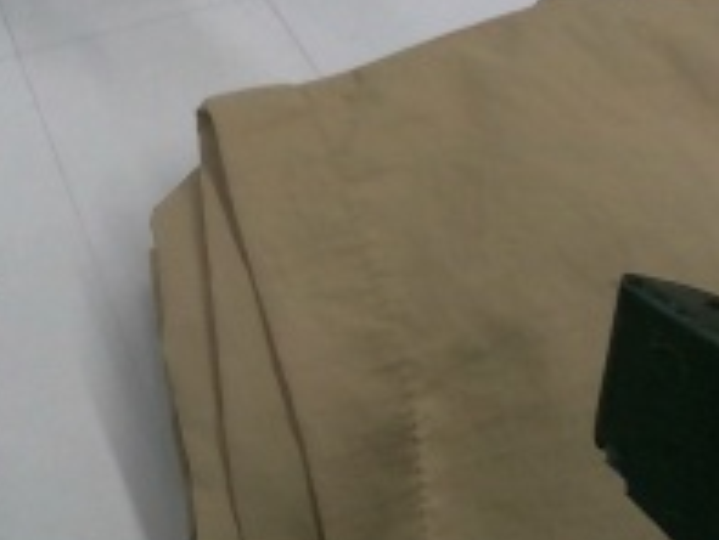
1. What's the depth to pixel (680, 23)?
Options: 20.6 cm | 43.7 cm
20.6 cm
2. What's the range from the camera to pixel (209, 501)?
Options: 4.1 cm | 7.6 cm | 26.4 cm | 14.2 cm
14.2 cm
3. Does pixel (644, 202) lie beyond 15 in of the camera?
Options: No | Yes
No
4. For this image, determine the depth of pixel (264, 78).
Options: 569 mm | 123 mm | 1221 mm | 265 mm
265 mm
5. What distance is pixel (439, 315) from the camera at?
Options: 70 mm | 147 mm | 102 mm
147 mm
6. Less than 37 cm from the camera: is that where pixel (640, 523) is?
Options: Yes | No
Yes
